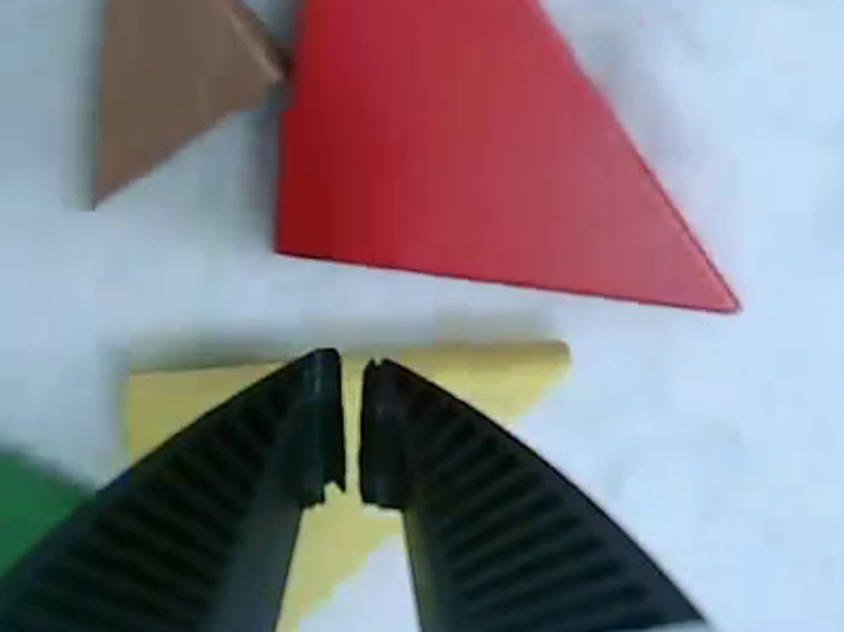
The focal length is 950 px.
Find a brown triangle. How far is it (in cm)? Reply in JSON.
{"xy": [166, 34], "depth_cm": 12.1}
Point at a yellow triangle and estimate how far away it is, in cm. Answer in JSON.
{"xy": [473, 367], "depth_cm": 13.8}
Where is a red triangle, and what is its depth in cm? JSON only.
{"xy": [444, 111], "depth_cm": 12.3}
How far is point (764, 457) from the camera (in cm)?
14.7
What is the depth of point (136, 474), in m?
0.103
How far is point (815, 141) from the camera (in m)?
0.128
